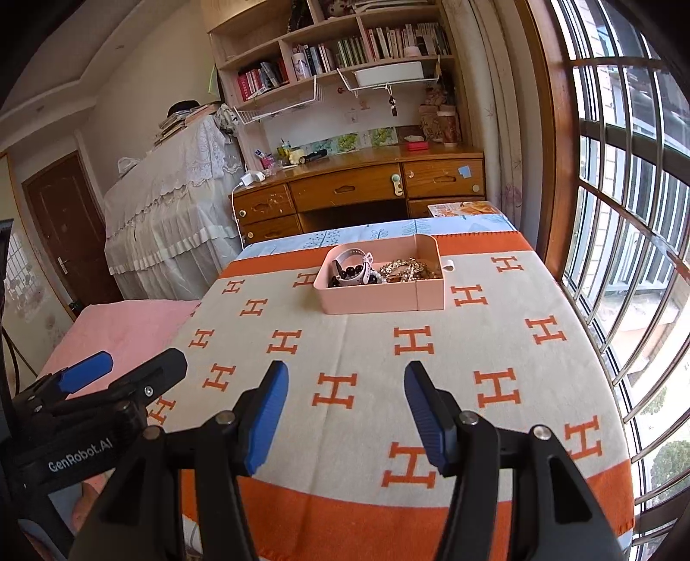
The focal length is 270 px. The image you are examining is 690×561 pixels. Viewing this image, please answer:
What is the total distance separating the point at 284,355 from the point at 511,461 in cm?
30.7

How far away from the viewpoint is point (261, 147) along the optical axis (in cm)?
135.7

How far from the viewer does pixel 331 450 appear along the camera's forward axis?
222 millimetres

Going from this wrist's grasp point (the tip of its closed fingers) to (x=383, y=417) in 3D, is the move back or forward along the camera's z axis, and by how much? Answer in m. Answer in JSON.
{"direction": "forward", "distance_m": 0.109}

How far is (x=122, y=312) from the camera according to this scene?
90.5 cm

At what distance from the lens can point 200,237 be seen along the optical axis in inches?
48.02

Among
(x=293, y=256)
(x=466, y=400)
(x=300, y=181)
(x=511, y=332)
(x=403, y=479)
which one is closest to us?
(x=403, y=479)

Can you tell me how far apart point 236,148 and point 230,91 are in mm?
366

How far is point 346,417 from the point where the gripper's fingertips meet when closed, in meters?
0.14

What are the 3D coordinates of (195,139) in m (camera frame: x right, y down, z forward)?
(-0.831, -0.874, 1.090)

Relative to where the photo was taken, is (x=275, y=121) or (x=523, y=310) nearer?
(x=523, y=310)

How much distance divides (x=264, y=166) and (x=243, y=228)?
445mm

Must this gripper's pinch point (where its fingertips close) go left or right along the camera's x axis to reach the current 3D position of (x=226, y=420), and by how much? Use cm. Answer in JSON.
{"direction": "left", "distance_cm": 4.2}

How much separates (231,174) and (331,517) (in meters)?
1.53

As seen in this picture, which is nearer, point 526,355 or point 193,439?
point 193,439

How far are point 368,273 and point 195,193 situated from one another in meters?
1.24

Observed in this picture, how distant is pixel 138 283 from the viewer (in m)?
1.59

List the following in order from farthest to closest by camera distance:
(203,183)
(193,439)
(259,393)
1. (203,183)
2. (259,393)
3. (193,439)

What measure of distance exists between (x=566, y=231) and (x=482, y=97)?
22.10 inches

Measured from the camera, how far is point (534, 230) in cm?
78.6

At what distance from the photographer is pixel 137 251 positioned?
54.55 inches

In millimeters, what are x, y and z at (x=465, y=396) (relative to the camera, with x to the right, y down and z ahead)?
(119, 98, 231)

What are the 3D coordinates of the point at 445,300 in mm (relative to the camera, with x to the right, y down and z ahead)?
(136, 5, 345)

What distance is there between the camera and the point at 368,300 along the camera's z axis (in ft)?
1.15

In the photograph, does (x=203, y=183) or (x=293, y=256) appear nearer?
(x=293, y=256)

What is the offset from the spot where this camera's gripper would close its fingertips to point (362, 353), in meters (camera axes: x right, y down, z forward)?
(0.019, 0.030, 0.181)

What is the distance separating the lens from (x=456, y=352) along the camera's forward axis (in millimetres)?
277
